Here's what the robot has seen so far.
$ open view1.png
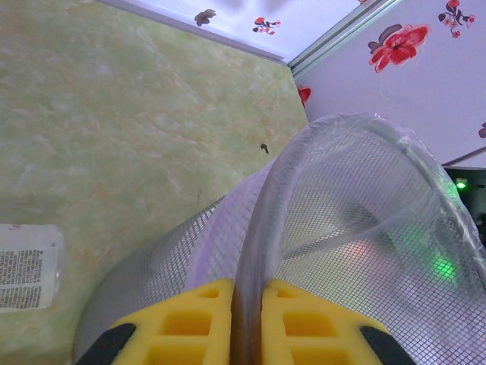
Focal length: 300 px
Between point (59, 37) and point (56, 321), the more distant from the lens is point (59, 37).
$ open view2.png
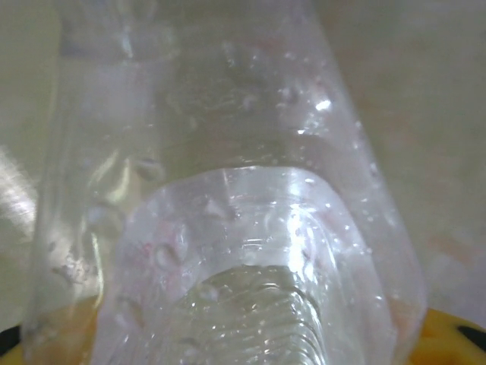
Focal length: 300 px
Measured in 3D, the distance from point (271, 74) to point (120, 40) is 6.7 centimeters.
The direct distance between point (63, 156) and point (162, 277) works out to 8.7 centimeters.
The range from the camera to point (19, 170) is 12.1 centimeters.
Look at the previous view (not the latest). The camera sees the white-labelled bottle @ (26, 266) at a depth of 22.0 centimeters.
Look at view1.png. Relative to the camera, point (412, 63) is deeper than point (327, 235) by 35.8 centimeters.
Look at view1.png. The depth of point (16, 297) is 21.8 centimeters.
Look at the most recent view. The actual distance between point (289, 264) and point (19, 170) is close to 16.4 centimeters.
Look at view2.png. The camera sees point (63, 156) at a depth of 12.4 centimeters.
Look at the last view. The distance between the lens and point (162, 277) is 17.3 centimeters.
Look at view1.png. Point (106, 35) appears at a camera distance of 41.4 centimeters.
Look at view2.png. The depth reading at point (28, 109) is 11.3 centimeters.
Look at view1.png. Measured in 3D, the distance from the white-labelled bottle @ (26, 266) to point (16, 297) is 2.3 centimeters.
